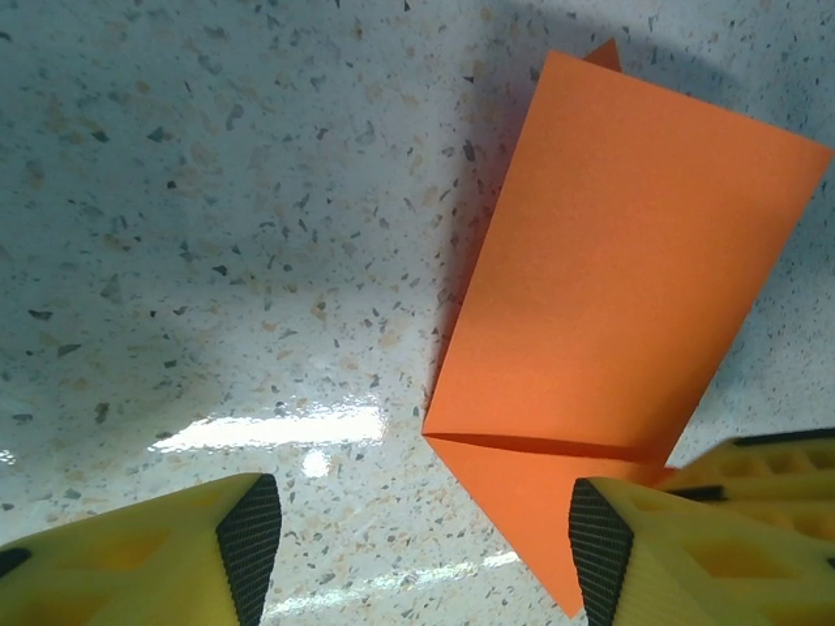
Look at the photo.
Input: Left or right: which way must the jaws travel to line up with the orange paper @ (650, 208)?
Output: right
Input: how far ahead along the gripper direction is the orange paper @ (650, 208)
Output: approximately 0.060 m
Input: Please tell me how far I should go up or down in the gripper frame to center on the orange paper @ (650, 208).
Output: 0.038 m up
